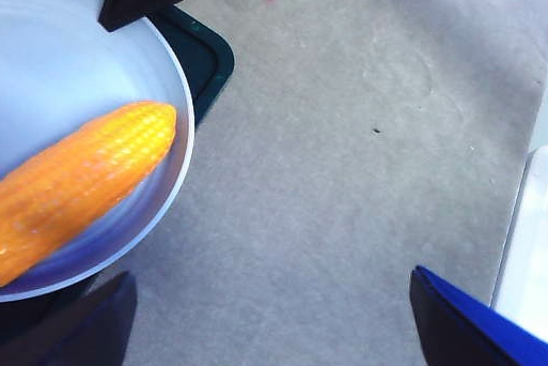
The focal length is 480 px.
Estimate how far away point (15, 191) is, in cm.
23.8
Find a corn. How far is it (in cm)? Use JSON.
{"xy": [68, 185], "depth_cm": 24.5}
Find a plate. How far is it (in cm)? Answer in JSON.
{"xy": [24, 63], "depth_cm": 30.2}
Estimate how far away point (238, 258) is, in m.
0.312
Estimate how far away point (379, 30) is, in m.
0.418
